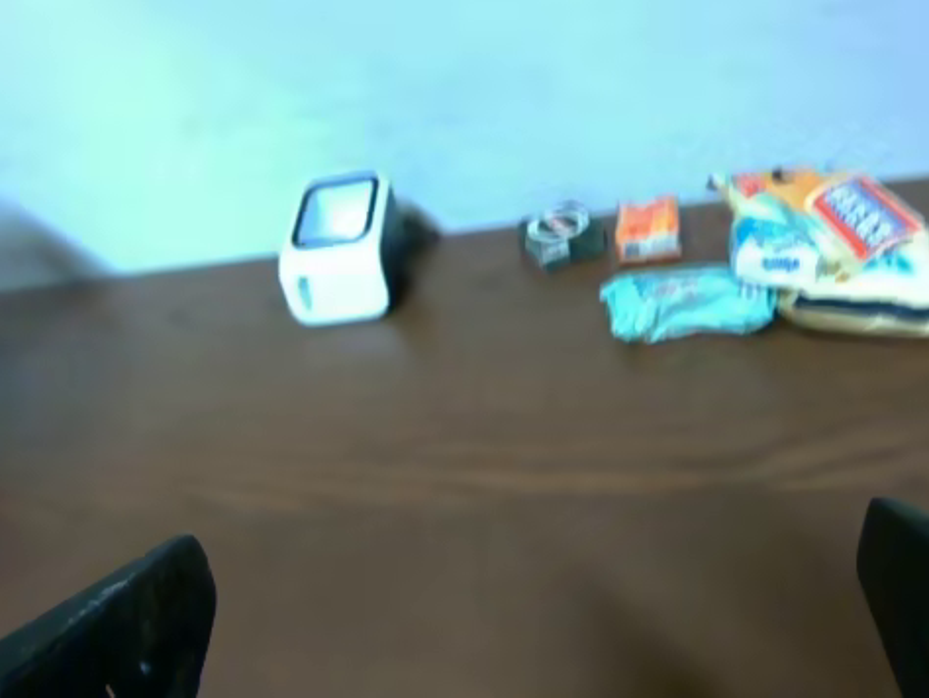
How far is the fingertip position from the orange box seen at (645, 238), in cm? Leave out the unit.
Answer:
42.6
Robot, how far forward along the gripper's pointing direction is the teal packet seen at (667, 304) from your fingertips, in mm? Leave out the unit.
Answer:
319
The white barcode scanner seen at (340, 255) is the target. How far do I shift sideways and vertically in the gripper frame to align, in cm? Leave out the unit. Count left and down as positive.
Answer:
(+14.1, +7.4)
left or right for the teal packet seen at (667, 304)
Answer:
right
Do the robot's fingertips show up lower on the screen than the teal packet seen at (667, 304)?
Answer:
yes
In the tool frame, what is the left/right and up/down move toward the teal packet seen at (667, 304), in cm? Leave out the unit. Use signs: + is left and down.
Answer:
(-9.7, +8.0)
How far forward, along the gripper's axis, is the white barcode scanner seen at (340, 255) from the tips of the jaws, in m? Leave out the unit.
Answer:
0.410
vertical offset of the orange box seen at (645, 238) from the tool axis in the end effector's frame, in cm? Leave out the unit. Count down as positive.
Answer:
+6.0
